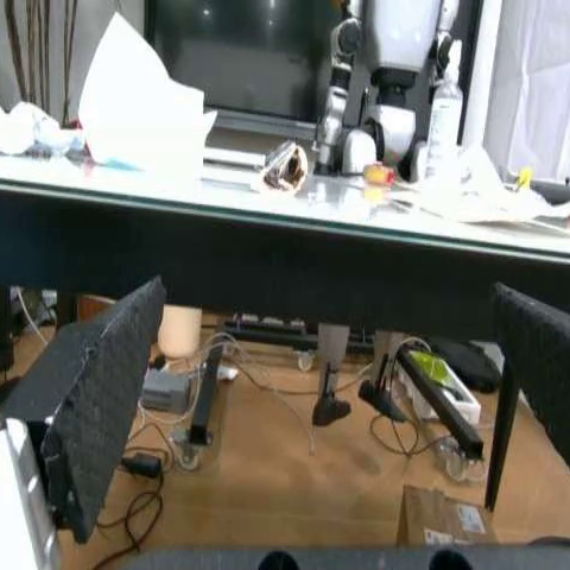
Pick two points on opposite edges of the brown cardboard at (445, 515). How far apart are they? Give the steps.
Real size ≈ 22.0 cm
Edges: (400, 515), (487, 515)
Size in the image = 487 - 400 = 87 px
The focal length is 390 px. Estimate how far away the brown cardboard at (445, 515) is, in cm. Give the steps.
Depth = focal length * real size / size in the image = 390 * 22.0 / 87 = 98.6 cm
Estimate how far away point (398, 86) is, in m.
1.106
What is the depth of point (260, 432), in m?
1.541
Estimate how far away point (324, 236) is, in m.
0.203
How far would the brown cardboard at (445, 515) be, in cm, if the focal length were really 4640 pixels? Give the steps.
Depth = focal length * real size / size in the image = 4640 * 22.0 / 87 = 1173.3 cm
